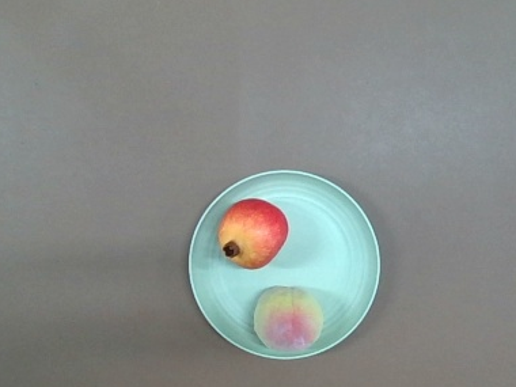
Question: To pick up the fruit at 254,227, how wide is it across?
A) 2.7 inches
B) 1.4 inches
C) 0.3 inches
D) 0.7 inches
Answer: A)

Question: Tell me if the green plate at 329,254 would slide into a 6 inches opening without touching the sides.
A) No
B) Yes
Answer: A)

Question: In three-dimensional space, how far apart are the fruit at 254,227 and the green plate at 329,254?
A) 9.4 inches
B) 2.3 inches
C) 4.7 inches
Answer: C)

